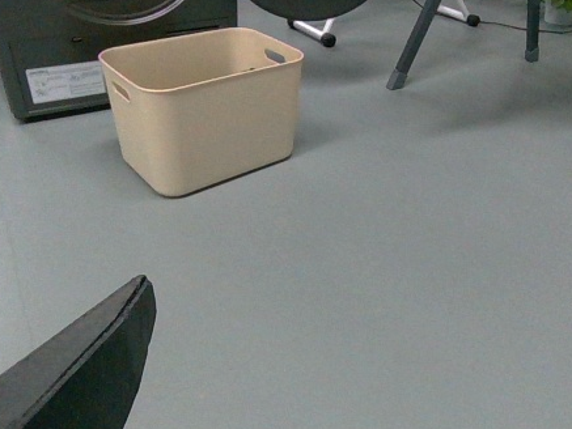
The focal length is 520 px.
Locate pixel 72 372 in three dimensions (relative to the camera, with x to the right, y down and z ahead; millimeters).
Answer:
(-30, 22, 75)

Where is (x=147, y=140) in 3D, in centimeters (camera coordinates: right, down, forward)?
(-25.9, -13.9, 99.2)

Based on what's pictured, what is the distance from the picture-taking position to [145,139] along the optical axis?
0.995m

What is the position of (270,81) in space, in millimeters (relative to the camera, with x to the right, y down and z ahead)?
(-30, -264, 1035)

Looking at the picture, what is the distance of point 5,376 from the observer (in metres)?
0.074

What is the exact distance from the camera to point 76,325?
0.278ft

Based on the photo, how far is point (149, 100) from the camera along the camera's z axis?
3.062 feet

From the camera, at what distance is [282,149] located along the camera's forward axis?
1.148 metres

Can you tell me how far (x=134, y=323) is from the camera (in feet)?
0.303

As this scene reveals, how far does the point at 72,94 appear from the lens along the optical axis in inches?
49.86

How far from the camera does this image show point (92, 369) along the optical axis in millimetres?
80

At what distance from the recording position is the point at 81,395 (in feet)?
0.255
